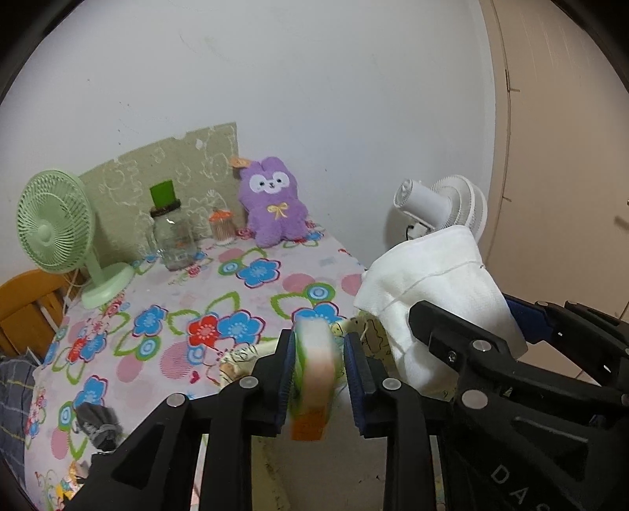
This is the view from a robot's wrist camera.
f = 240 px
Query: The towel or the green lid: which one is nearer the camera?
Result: the towel
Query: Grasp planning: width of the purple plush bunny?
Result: 11.8 centimeters
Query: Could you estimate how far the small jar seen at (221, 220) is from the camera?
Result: 50.8 centimeters
